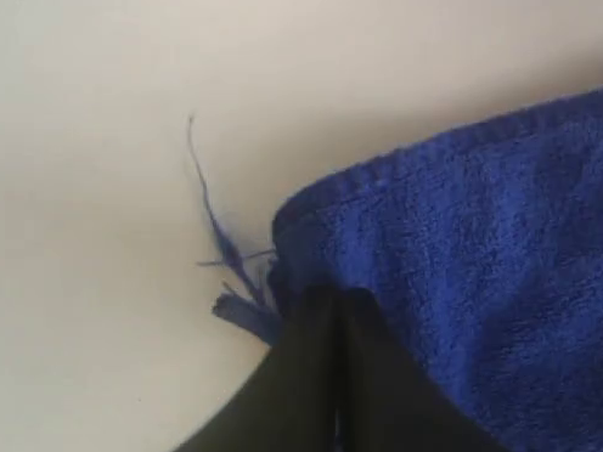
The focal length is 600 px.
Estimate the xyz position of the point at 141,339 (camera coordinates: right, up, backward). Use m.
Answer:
(-0.038, -0.027, -0.149)

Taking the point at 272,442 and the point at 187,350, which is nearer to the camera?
the point at 272,442

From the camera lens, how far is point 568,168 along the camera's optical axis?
13.3 centimetres

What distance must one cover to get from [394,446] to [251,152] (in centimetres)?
9.1

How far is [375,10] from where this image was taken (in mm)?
143

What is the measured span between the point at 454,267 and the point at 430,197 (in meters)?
0.016

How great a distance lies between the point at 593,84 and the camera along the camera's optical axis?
0.143m

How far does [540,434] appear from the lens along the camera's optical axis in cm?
13.2

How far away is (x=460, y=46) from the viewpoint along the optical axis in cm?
14.3

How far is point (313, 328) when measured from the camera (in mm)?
98

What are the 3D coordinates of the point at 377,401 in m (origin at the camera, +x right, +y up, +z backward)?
(0.010, -0.022, -0.079)

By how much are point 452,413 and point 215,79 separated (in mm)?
99

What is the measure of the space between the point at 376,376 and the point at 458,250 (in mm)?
52

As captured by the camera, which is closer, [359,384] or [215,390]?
[359,384]

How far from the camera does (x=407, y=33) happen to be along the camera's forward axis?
143 millimetres

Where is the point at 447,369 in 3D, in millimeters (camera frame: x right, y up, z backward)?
(31, -31, -130)

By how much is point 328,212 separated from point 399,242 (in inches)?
0.64

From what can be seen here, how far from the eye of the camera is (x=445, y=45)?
0.143m

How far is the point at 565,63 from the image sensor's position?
0.468 feet

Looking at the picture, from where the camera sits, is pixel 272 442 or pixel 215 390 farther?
pixel 215 390

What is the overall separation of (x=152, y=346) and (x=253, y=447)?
8.6cm
